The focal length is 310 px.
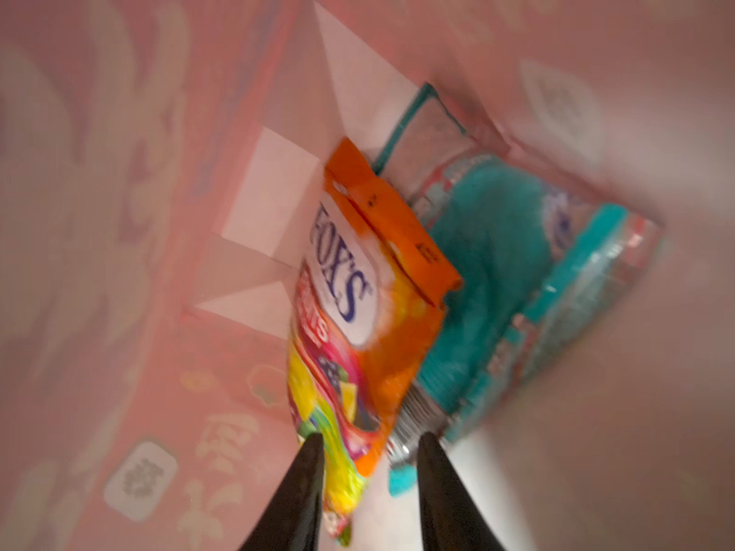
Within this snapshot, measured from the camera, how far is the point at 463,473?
0.150 meters

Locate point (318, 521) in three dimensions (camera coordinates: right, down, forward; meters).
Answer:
(-0.014, 0.065, 0.089)

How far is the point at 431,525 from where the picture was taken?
0.077 meters

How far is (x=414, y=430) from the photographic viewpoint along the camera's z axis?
0.125 m

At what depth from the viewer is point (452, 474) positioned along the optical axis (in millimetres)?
76

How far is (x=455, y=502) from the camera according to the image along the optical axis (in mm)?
67

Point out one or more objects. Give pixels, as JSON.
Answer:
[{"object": "paper bag", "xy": [73, 239]}, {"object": "teal packet", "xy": [502, 267]}]

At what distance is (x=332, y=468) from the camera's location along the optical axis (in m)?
0.141

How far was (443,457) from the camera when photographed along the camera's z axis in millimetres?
81

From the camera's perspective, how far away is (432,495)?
2.89 inches
